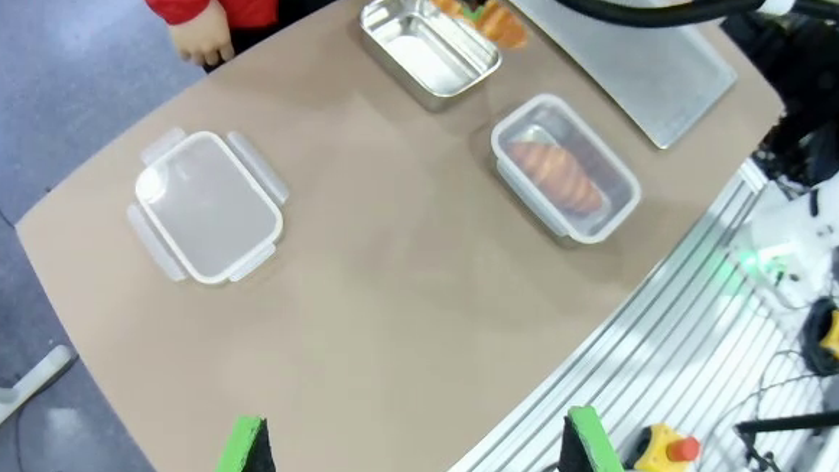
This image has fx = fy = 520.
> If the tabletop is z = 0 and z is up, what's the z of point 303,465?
Its height is 0 mm.
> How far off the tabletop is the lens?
It's 595 mm up.
